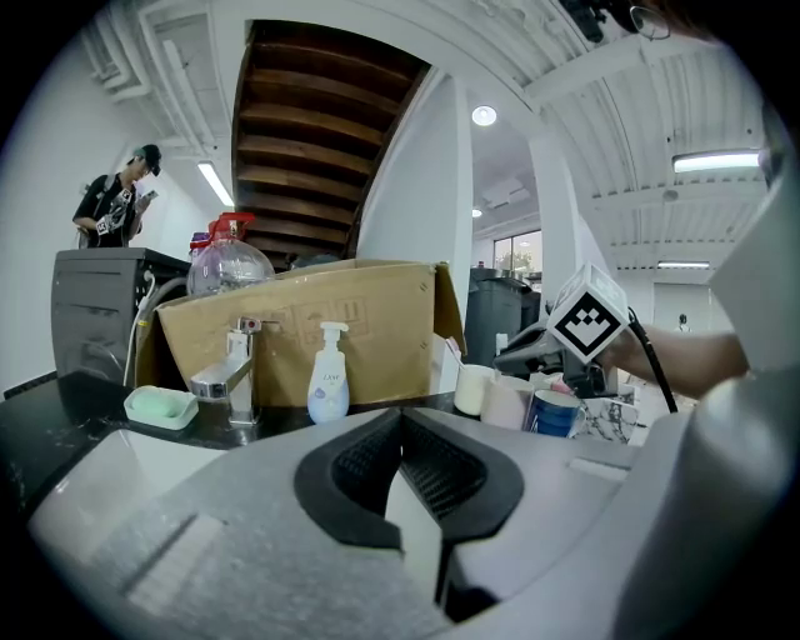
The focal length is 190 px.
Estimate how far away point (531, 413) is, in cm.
24.0
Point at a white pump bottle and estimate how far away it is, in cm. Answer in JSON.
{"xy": [329, 383], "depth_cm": 26.8}
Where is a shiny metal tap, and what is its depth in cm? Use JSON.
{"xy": [230, 369], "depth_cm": 17.3}
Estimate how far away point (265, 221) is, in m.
1.59
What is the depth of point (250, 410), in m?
0.23
